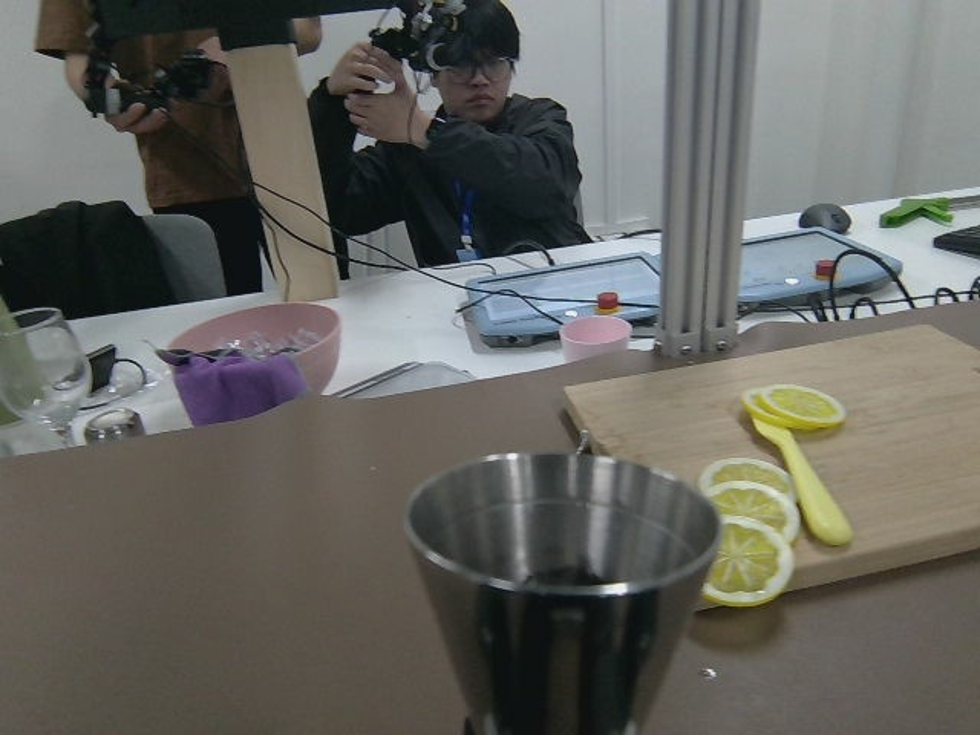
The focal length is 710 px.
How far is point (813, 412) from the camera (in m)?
0.487
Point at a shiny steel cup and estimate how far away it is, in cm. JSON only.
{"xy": [562, 562], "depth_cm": 12.6}
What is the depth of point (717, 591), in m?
0.359
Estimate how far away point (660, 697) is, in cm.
33.2
